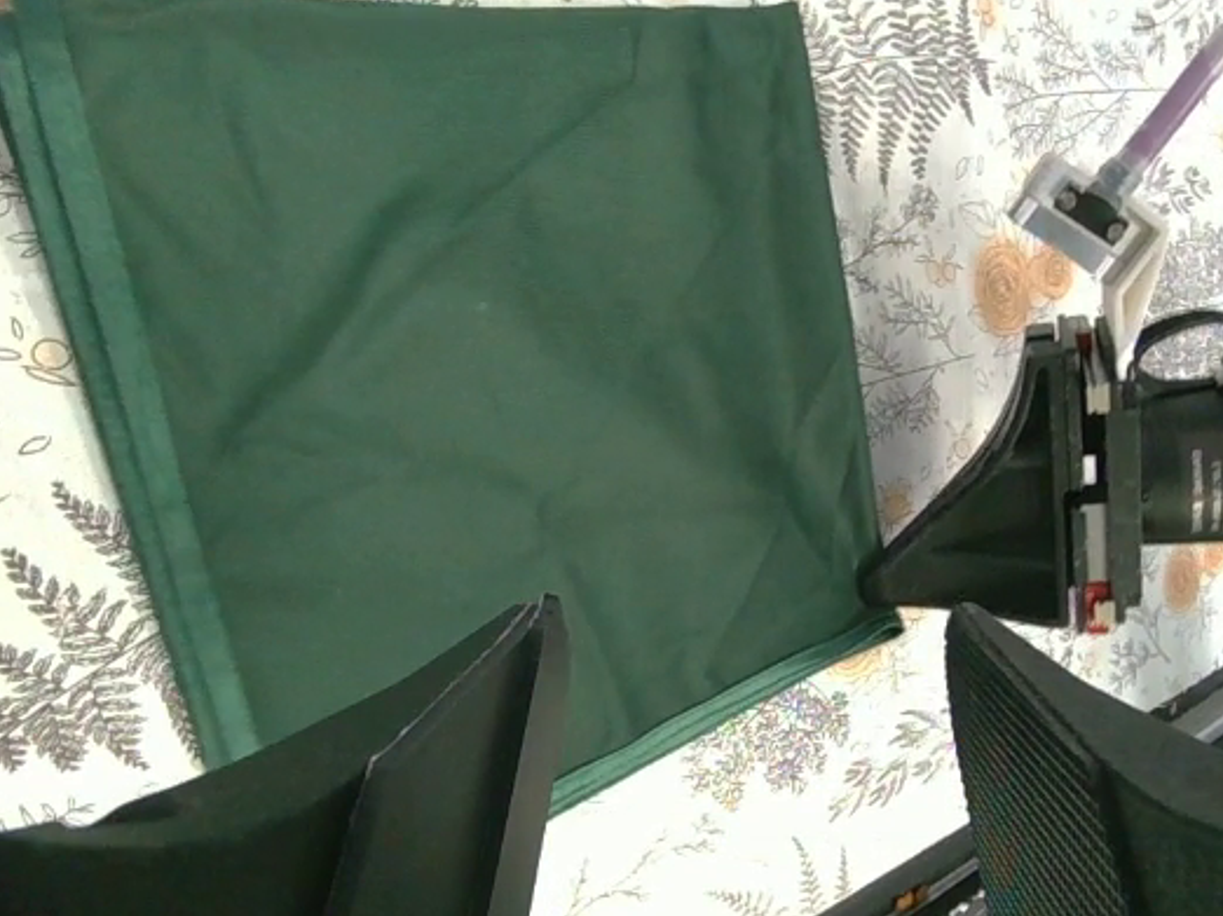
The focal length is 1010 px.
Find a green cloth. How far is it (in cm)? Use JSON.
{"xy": [439, 230], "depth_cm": 29.1}
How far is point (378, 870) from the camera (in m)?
0.078
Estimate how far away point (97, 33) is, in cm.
23.6
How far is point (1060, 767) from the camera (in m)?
0.091
